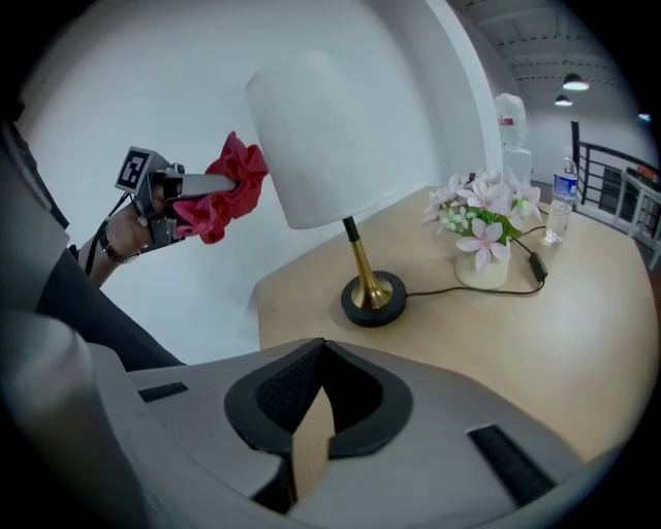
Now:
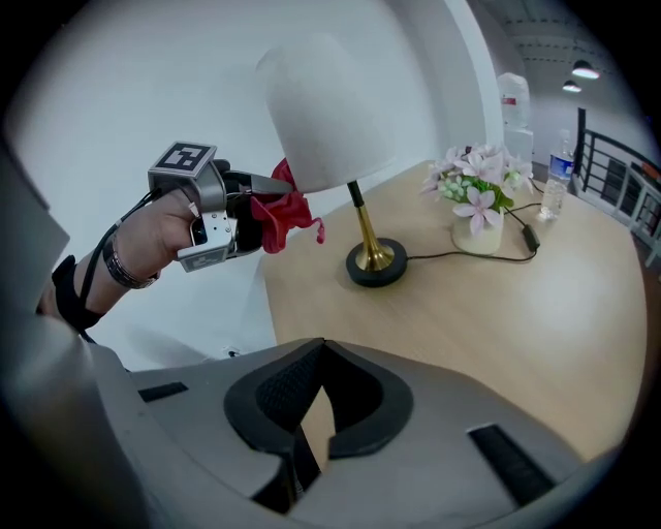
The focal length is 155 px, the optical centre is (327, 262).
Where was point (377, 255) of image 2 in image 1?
[374, 293]
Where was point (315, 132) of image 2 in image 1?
[304, 163]
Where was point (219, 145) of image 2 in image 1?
hidden
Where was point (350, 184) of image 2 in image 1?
[345, 220]
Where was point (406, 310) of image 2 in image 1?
[405, 354]
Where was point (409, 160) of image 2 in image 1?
[408, 188]
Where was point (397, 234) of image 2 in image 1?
[396, 266]
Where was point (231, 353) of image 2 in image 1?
hidden
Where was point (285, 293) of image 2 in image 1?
[276, 327]
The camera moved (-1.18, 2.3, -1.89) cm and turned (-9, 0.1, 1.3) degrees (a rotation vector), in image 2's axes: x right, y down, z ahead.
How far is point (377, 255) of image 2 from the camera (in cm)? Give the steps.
In image 1: (374, 293)
Lens distortion: small
With the camera's turn undone = (374, 293) rotated by (9, -0.1, -1.3) degrees = (373, 267)
Shift in y = 267 - 255 = 12 px
Pixels from centre = 267 - 262 = 5 px
Depth = (focal length * move down - pixels from centre * move ahead) / shift = (155 * 2.3 - 5 * (-1.89)) / 12 = (356.5 - (-9.45)) / 12 = 365.95 / 12 = 30.5 cm
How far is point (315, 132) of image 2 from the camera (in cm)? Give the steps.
In image 1: (304, 163)
Lens distortion: too large to triangulate
Depth ~ 13.2 cm
